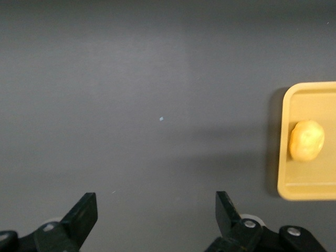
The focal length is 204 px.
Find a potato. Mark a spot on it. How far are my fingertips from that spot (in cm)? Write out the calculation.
Where the fingertips would meet: at (156, 205), depth ≈ 16.4 cm
Potato: at (307, 141), depth ≈ 40.0 cm
Ahead = object depth − fingertip depth = 40.0 − 16.4 = 23.6 cm
Right of the fingertips ≈ 28.3 cm
Down from the fingertips ≈ -3.6 cm
Total distance = √(ahead² + right² + down²) = √(23.6² + 28.3² + (-3.6)²) = 37.0 cm
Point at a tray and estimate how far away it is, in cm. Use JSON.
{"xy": [285, 157], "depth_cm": 43.9}
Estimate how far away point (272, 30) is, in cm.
41.8
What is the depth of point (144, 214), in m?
0.50
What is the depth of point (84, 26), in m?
0.43
